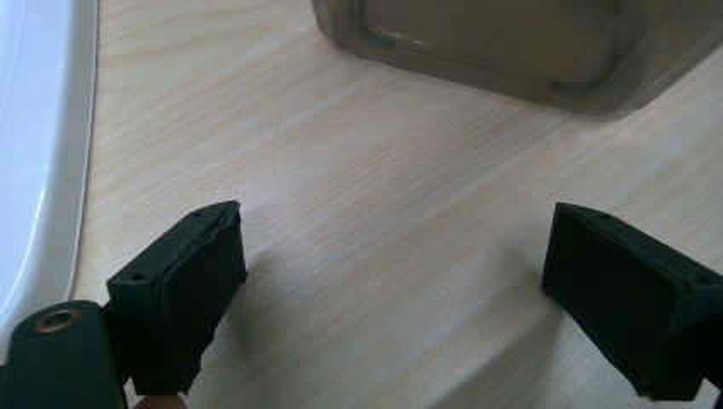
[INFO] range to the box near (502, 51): 14.2 centimeters
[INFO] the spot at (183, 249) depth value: 6.8 centimeters
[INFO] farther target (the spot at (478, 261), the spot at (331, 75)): The spot at (331, 75)
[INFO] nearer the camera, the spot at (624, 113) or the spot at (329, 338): The spot at (329, 338)
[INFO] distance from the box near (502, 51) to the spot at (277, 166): 9.6 centimeters
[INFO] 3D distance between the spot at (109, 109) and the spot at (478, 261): 13.7 centimeters
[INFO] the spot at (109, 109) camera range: 13.2 centimeters
